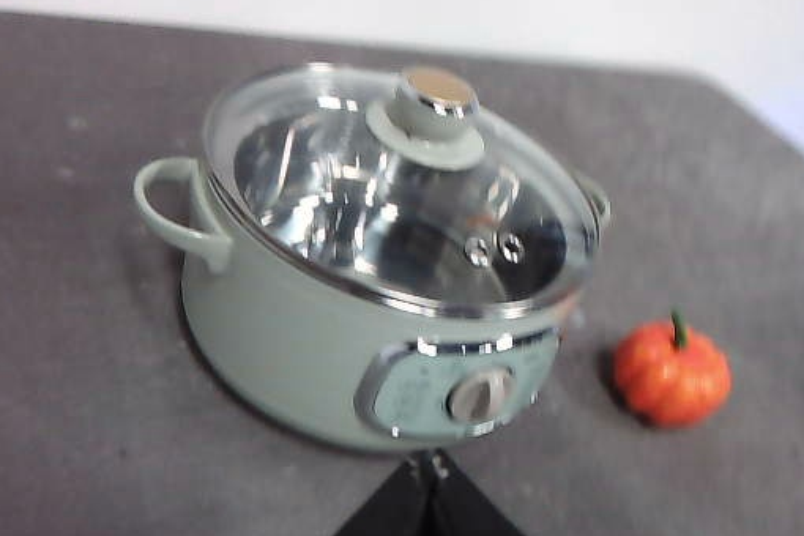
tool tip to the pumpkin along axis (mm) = 349
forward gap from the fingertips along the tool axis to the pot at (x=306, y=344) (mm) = 229
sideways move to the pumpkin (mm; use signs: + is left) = -174
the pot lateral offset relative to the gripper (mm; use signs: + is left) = 63
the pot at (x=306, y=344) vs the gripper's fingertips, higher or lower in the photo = higher
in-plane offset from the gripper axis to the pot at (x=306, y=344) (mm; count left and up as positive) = 63, -65
